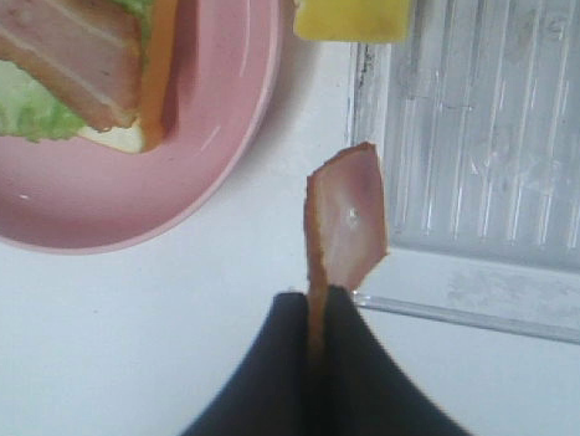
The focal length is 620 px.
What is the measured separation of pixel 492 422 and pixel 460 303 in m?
0.05

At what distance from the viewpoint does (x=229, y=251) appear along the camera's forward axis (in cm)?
27.7

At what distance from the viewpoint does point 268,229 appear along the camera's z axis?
0.883 ft

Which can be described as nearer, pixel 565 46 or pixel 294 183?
pixel 565 46

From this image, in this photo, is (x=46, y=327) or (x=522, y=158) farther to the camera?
(x=46, y=327)

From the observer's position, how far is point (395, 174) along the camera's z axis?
0.25m

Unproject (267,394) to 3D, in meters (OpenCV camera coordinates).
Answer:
(-0.003, 0.023, 0.083)

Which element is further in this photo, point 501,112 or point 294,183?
point 294,183

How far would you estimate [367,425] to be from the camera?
0.247ft

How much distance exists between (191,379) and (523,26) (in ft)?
0.69

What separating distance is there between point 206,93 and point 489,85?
11.1cm

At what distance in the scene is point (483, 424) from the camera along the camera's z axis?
0.883ft

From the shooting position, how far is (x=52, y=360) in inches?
12.59

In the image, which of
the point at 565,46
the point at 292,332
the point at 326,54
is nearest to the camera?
the point at 292,332

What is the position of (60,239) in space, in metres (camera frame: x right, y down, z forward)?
(-0.099, 0.009, 0.272)

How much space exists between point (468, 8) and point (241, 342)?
0.566ft

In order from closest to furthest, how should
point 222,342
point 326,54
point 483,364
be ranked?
point 326,54 → point 483,364 → point 222,342

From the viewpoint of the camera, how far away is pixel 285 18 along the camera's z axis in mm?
239

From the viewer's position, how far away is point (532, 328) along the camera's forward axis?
0.25 m

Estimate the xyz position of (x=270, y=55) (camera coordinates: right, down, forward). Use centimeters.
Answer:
(-0.7, -5.8, 21.8)

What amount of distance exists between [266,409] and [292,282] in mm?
194

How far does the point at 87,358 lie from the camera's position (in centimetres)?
31.4

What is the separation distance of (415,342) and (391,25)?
0.14m
